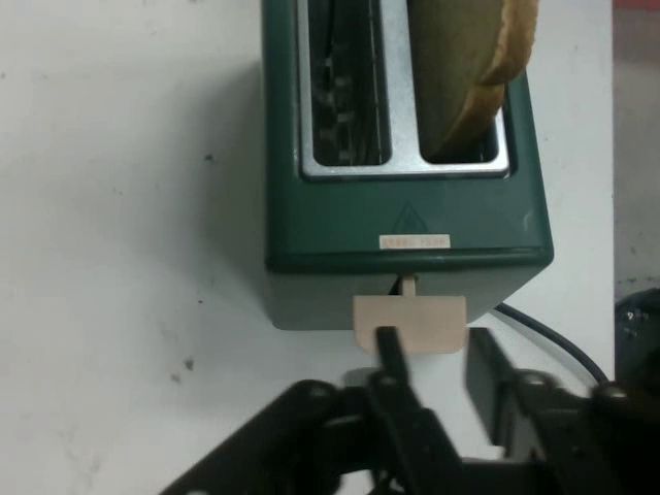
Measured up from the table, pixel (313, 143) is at 6.2 inches.
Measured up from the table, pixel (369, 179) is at 6.2 inches.
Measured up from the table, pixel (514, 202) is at 6.2 inches.
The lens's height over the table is 16.1 inches.
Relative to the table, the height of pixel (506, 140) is 6.1 inches.
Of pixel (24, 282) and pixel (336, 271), pixel (336, 271) is higher.
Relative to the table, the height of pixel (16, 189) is 0.0 inches.
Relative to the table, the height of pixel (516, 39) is 7.8 inches.
